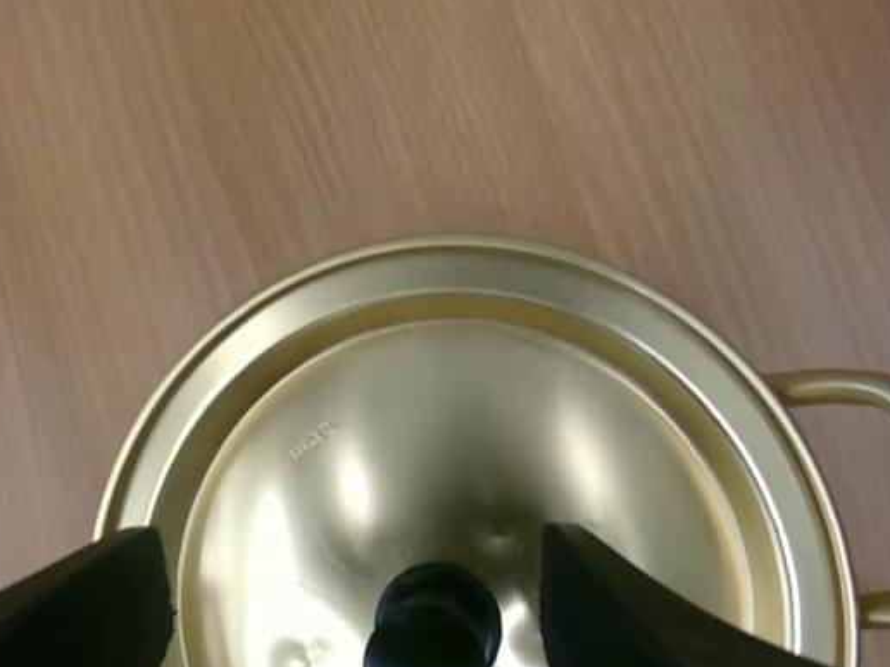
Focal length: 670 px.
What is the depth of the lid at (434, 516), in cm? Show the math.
True span: about 16.5 cm
Opposite edges: (102, 516), (823, 516)
Apparent span = 823 - 102 = 721 px
Distance = focal length * true span / apparent span = 670 * 16.5 / 721 = 15.3 cm
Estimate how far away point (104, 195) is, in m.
0.243
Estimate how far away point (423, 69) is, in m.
0.229
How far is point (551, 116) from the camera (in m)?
0.222
